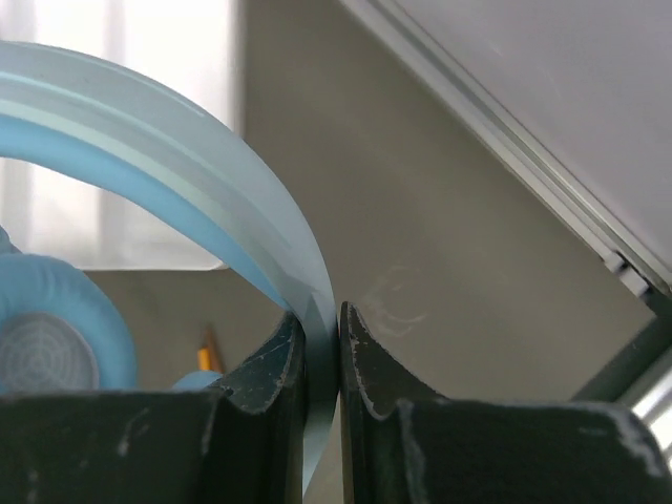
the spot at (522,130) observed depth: 35 cm
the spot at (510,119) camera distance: 35 cm
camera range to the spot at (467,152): 34 cm
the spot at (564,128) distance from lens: 34 cm
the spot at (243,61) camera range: 35 cm
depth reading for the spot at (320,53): 35 cm
